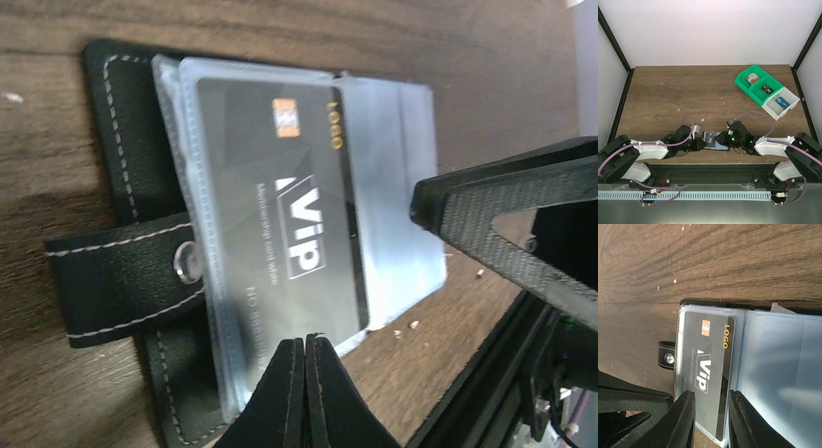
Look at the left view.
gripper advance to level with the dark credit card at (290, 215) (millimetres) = 28
